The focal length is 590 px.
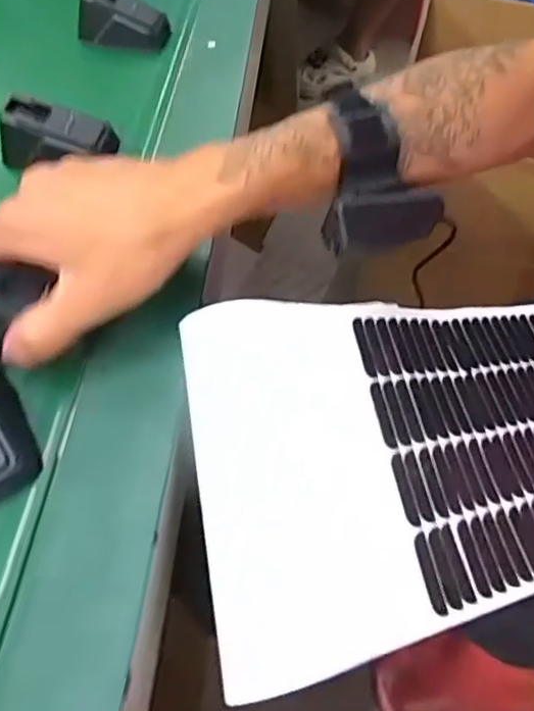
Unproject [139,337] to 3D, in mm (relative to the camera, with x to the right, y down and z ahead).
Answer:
(-64, -16, 346)

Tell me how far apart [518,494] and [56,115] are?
379mm

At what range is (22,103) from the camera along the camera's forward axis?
0.403m

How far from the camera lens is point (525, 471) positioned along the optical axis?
34.6 cm

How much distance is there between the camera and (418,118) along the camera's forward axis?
30.9 cm

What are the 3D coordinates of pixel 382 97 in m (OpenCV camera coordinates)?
(0.067, -0.150, 0.311)

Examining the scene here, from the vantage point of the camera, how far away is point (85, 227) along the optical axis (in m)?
0.298

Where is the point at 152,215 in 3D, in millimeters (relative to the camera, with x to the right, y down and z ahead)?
(-53, -73, 298)

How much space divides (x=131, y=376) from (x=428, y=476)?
16.6 cm

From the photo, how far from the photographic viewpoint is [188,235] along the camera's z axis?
11.94 inches

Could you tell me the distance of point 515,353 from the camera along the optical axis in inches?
15.19

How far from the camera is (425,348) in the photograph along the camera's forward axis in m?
0.365

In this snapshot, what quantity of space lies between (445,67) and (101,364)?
10.05 inches

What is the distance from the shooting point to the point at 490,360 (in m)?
0.378

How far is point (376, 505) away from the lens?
0.318 metres

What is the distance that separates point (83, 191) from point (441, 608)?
0.266m
